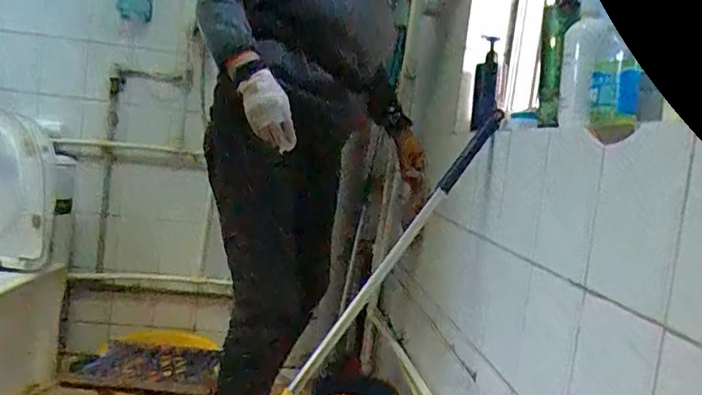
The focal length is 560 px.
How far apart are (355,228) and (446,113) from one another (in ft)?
1.943

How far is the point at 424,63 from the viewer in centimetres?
188.3

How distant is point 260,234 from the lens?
1.347m

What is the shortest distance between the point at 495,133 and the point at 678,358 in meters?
0.585

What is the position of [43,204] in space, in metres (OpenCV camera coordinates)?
(-0.870, 0.020, 1.594)

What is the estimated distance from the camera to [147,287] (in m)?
2.002

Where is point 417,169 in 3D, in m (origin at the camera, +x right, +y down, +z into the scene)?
(0.206, -0.085, 1.730)

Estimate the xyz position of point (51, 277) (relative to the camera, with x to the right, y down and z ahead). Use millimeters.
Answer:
(-890, 237, 1675)

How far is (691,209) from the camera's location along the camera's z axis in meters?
0.530

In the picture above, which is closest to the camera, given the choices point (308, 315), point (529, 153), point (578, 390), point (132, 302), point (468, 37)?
point (578, 390)

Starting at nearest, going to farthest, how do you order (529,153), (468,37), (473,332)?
1. (529,153)
2. (473,332)
3. (468,37)

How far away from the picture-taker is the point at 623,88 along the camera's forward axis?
0.725 metres

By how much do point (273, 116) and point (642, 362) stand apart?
0.707m

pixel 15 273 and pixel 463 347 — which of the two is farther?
pixel 15 273

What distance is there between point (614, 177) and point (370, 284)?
452mm

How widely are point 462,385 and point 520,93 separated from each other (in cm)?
67.8

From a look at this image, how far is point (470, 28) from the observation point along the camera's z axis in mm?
1298

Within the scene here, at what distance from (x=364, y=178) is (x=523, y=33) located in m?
0.607

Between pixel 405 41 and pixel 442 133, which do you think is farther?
pixel 405 41

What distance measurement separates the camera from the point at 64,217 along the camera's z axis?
1697 millimetres

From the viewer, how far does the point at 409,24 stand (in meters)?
1.766

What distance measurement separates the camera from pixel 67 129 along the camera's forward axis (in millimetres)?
1590

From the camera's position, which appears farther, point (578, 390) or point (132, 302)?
point (132, 302)
